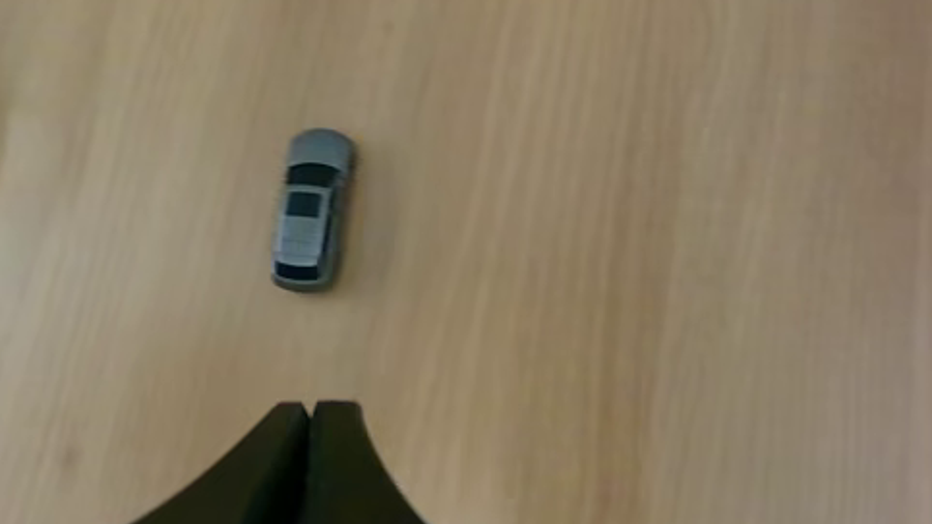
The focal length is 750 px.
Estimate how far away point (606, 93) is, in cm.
30.5
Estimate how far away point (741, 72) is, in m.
0.30
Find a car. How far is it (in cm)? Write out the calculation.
Location: (323, 153)
Opposite edges: (299, 291), (325, 131)
Apparent size = √((325 - 299)² + (291 - 131)²) = 162 px
True size ≈ 6.7 cm
Depth = focal length · true size / apparent size = 750 · 6.7 / 162 = 31.0 cm
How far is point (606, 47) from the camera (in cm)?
31.0
